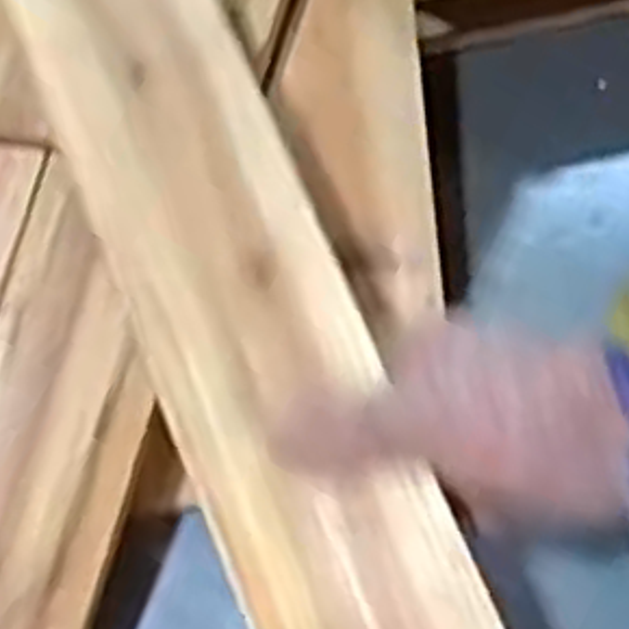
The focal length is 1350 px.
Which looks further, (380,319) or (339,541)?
(380,319)

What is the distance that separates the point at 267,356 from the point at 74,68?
135 millimetres

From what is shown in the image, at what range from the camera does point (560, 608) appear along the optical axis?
594 millimetres

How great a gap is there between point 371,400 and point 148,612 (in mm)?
188

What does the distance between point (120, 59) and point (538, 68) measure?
28.9cm

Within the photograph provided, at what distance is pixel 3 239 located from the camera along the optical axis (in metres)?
0.579

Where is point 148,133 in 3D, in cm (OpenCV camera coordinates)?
(-6.3, -6.9, 50.6)

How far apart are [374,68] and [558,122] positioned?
0.151m

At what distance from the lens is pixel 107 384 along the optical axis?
0.560m

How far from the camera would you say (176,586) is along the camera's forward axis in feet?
1.969

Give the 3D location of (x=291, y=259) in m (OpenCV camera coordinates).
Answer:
(-0.008, -0.020, 0.493)

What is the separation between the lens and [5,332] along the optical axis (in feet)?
1.860

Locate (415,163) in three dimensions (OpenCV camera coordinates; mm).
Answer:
(45, -67, 596)

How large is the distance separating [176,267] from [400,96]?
0.164 meters

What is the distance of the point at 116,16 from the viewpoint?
0.518 metres

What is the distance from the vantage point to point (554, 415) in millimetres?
453

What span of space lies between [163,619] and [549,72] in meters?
0.350

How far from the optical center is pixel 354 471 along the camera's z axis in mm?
466

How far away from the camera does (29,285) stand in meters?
0.566
